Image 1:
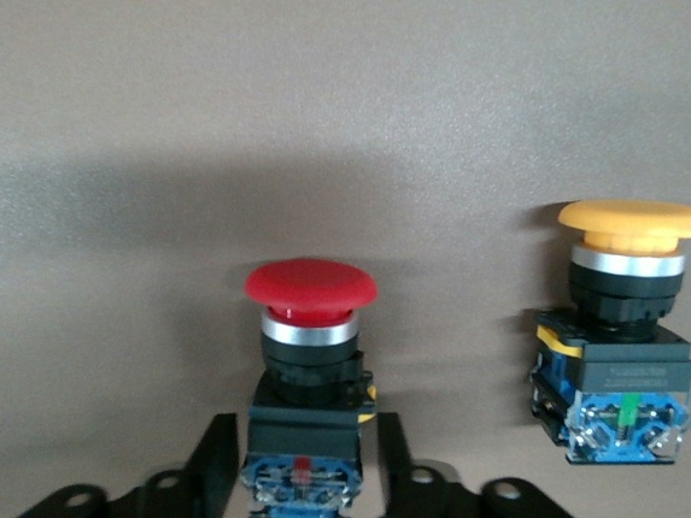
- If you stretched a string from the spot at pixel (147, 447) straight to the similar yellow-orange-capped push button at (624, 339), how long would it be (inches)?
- Between the spot at pixel (147, 447) and the similar yellow-orange-capped push button at (624, 339), the distance is 6 inches.
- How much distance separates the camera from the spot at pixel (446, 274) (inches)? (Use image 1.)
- The spot at pixel (446, 274) sits 6 inches from the camera.
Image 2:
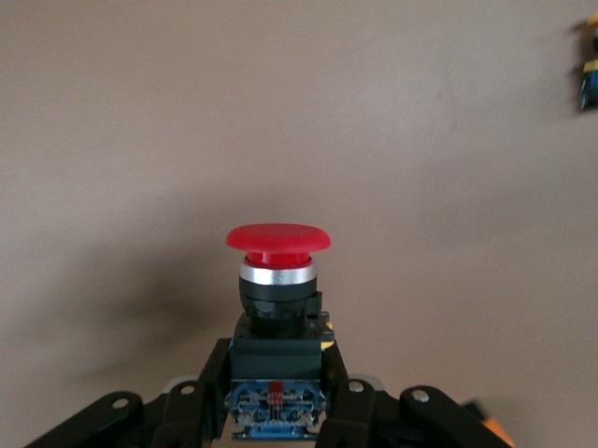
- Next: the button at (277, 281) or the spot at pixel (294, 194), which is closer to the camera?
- Measured from the camera, the closer of the button at (277, 281) and the spot at pixel (294, 194) is the button at (277, 281).
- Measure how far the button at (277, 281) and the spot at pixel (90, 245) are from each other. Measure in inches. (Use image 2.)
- The distance separating the button at (277, 281) and the spot at pixel (90, 245) is roughly 12 inches.
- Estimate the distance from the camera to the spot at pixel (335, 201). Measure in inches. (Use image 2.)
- Looking through the camera, the spot at pixel (335, 201) is about 14 inches away.
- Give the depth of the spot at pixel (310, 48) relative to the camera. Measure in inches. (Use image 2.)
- The depth of the spot at pixel (310, 48) is 13 inches.
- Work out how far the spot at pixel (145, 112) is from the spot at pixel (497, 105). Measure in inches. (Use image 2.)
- The spot at pixel (145, 112) and the spot at pixel (497, 105) are 13 inches apart.
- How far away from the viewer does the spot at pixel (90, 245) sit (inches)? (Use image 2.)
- The camera depth at the spot at pixel (90, 245) is 14 inches.
